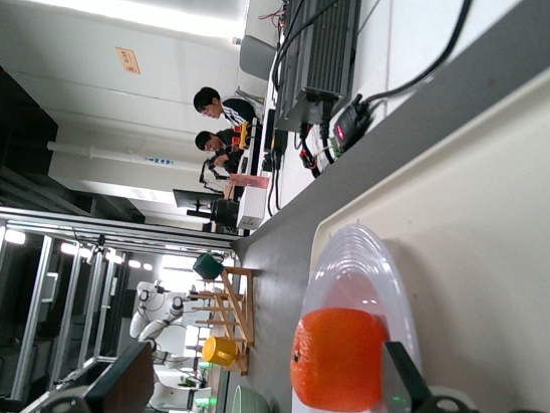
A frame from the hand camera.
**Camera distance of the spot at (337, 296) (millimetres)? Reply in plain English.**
Its depth is about 310 mm.

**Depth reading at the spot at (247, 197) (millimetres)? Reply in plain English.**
Its depth is about 1172 mm.

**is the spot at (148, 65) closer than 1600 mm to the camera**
nope

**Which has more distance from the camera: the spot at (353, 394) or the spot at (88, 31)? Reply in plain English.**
The spot at (88, 31), I'd say.

